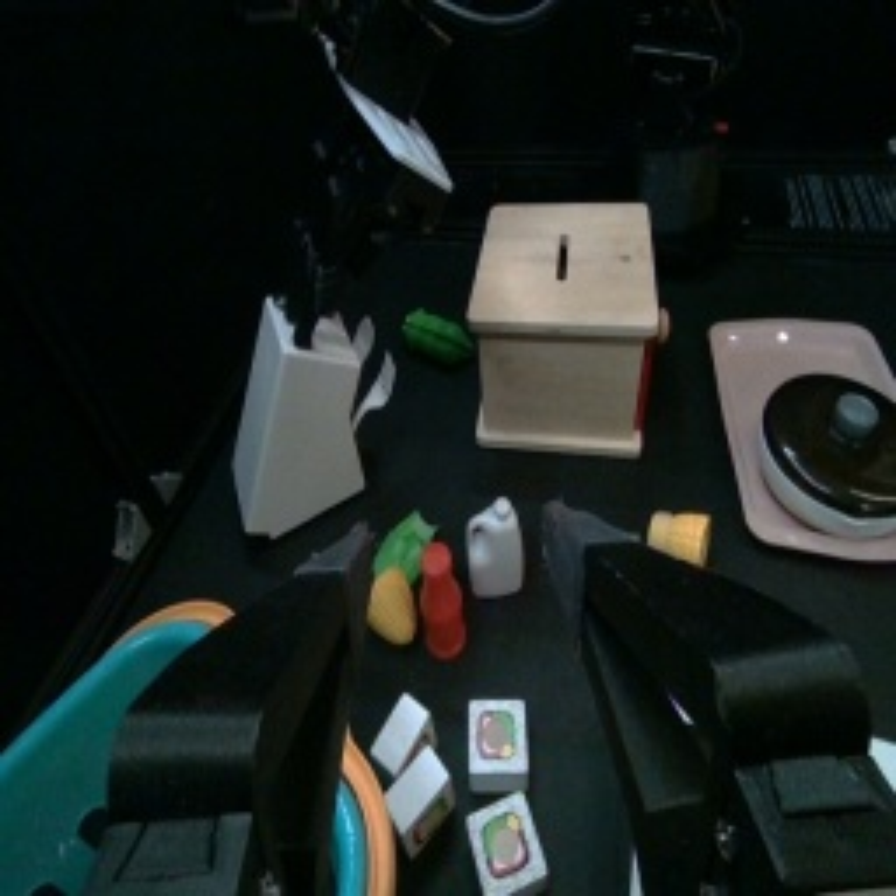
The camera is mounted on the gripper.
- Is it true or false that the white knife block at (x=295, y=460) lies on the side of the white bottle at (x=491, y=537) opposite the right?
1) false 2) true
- 2
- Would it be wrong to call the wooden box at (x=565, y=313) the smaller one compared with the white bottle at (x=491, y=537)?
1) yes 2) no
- 1
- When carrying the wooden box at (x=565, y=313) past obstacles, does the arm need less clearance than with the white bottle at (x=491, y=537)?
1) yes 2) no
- 2
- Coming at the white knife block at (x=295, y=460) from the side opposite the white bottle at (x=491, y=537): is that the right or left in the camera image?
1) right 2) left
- 2
